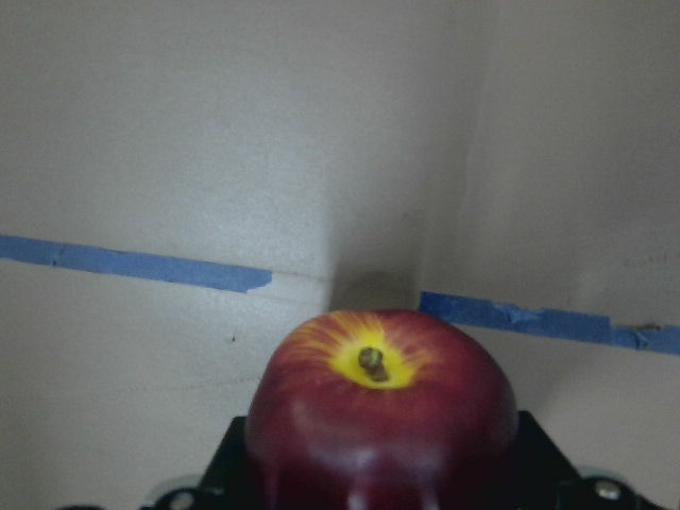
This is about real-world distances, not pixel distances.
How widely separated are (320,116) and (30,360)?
15.8 cm

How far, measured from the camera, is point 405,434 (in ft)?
0.35

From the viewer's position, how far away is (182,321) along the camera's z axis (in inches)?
7.23

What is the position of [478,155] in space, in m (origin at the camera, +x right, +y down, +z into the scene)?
(0.040, -0.029, 0.146)

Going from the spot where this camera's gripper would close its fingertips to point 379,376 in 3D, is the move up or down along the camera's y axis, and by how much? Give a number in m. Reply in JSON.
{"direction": "up", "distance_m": 0.028}

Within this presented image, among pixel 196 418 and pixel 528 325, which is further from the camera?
pixel 196 418

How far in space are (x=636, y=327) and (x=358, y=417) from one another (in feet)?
0.33

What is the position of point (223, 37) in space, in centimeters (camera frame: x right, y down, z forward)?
(-3.5, -6.5, 14.7)

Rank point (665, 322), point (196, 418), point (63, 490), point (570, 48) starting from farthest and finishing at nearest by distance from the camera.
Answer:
1. point (63, 490)
2. point (196, 418)
3. point (665, 322)
4. point (570, 48)

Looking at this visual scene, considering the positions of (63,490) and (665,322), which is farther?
(63,490)

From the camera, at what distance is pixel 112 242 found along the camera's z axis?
0.581ft

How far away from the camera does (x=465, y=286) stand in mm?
160

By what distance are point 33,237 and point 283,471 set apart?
0.444 ft

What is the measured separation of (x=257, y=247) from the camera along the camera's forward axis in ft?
0.55

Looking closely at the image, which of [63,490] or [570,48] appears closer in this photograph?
[570,48]

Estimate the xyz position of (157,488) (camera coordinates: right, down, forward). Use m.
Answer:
(-0.080, 0.101, 0.214)

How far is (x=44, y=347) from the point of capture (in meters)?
0.20

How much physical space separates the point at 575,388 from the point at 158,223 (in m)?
0.15

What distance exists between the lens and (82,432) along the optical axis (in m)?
0.21

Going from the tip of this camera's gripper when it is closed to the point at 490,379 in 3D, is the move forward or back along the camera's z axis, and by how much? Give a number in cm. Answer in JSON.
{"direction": "back", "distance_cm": 3.7}

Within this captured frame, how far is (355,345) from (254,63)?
0.290 feet

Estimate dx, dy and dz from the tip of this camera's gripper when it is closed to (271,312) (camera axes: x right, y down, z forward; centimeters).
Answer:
(-3.7, -3.7, 1.6)

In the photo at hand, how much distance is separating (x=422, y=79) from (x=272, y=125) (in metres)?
0.05

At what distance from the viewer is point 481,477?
0.11 m

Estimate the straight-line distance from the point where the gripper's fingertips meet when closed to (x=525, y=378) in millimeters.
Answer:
53

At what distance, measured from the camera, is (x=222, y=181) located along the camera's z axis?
16.2 cm

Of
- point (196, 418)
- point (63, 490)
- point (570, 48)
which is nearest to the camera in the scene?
point (570, 48)
